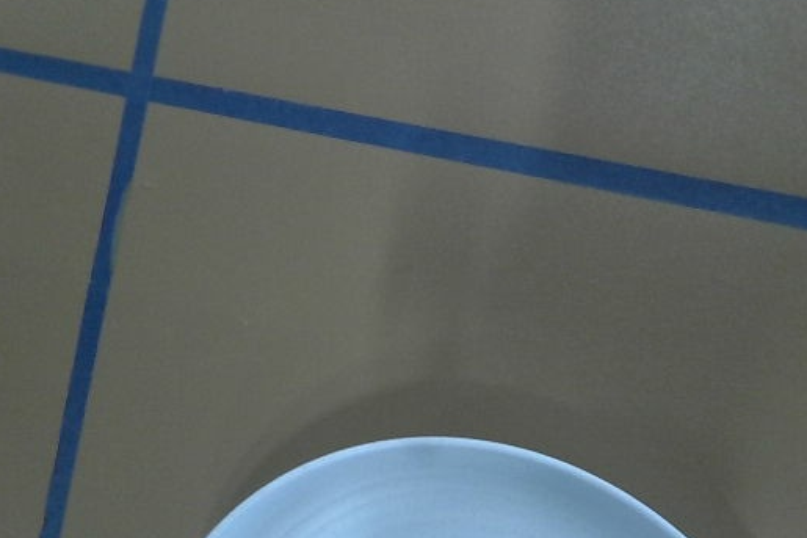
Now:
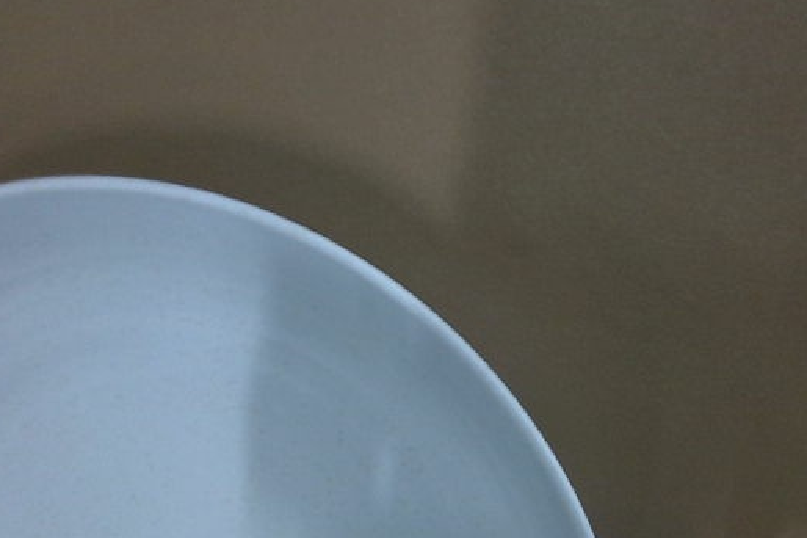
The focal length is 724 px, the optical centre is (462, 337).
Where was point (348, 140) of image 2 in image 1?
[614, 403]
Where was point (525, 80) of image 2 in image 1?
[742, 373]
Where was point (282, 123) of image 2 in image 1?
[568, 388]
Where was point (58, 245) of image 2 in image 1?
[423, 470]
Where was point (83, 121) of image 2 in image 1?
[427, 376]
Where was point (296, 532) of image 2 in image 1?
out of view
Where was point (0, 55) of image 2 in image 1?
[373, 330]
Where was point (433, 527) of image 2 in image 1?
out of view
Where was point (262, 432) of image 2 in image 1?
out of view
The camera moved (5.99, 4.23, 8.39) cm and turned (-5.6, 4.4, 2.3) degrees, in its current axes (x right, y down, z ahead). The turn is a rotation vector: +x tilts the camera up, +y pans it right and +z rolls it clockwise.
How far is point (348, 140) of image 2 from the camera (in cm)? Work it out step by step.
In image 1: (614, 403)
Lens distortion: small
With the camera's turn undone = (614, 403) rotated by (5.6, -4.4, -2.3) degrees = (557, 327)
Disparity in x = 557 - 348 = 209 px
Pixels from centre = 557 - 462 = 95 px
Depth = (focal length * move right - pixels from centre * move ahead) / disparity = (724 * 5.99 - 95 * 8.39) / 209 = (4336.76 - 797.05) / 209 = 3539.71 / 209 = 16.9 cm
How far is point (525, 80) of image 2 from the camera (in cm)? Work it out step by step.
In image 1: (742, 373)
Lens distortion: small
With the camera's turn undone = (742, 373) rotated by (5.6, -4.4, -2.3) degrees = (680, 292)
Disparity in y = 292 - 80 = 212 px
Pixels from centre = 292 - 337 = -45 px
Depth = (focal length * move down - pixels from centre * move ahead) / disparity = (724 * 4.23 - (-45) * 8.39) / 212 = (3062.52 - (-377.55)) / 212 = 3440.07 / 212 = 16.2 cm
